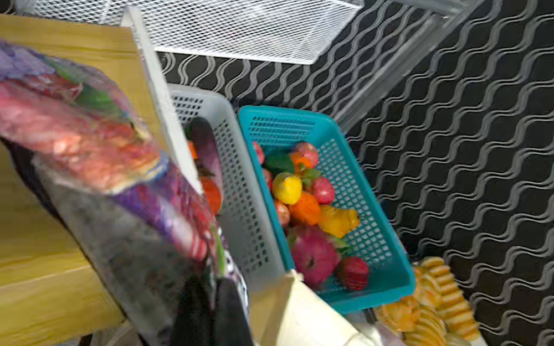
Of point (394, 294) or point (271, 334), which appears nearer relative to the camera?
point (271, 334)

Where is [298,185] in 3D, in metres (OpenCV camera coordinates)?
(0.035, 0.015, 0.717)

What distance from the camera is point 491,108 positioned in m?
0.82

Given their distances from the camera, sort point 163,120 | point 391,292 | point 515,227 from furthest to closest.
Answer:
point 515,227
point 391,292
point 163,120

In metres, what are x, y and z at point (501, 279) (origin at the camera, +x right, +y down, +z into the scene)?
(0.420, 0.177, 0.857)

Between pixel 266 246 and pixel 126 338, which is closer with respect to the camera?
pixel 126 338

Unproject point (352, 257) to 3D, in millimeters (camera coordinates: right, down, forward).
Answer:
(131, 137, 771)

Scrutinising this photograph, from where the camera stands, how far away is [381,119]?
1009mm

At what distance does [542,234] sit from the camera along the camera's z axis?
79.1 centimetres

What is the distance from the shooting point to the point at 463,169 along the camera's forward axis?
2.876 ft

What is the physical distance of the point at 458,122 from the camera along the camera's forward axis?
869mm

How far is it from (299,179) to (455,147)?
0.38m

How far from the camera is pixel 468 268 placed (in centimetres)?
90.2

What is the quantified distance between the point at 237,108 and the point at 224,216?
0.823 ft

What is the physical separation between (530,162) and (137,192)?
33.59 inches

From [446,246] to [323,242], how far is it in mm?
384

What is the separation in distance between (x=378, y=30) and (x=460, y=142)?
11.14 inches

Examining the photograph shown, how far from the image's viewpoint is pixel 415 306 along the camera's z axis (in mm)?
787

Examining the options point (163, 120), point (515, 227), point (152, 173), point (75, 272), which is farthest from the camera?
point (515, 227)

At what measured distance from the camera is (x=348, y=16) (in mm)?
475

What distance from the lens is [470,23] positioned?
81.9 cm

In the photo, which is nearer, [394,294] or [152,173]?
[152,173]

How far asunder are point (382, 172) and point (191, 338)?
98.9cm
